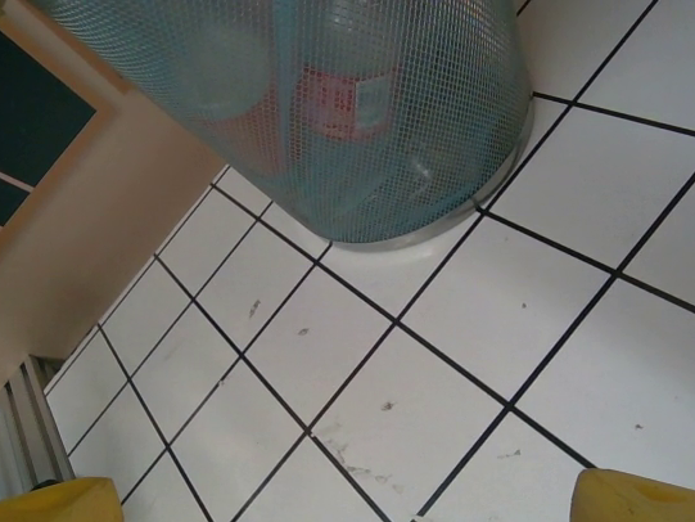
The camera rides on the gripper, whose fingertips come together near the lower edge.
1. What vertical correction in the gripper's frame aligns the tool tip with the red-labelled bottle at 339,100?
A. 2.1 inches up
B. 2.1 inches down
A
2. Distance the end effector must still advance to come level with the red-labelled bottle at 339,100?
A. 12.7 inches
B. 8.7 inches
B
